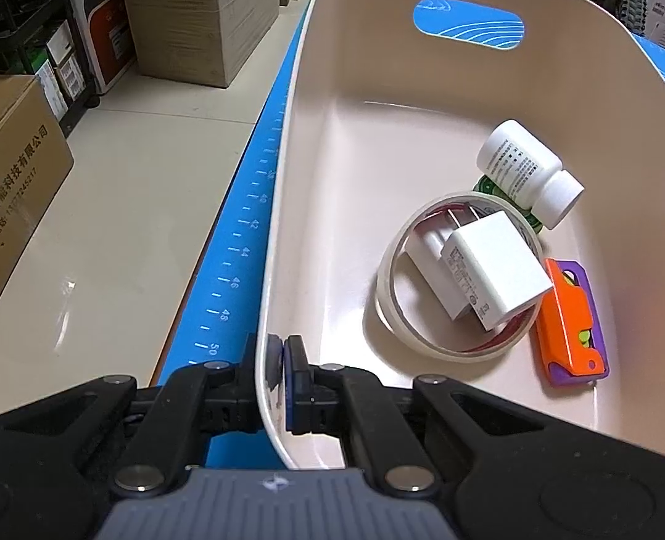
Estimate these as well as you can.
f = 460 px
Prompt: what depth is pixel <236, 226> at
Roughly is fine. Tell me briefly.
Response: It's roughly 10 inches from the lens.

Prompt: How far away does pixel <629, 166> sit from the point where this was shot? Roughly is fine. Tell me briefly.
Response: About 9 inches from the camera.

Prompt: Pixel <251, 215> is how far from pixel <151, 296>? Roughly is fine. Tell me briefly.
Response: Roughly 21 inches.

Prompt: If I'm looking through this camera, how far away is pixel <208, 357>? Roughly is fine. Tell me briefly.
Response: Depth: 9 inches.

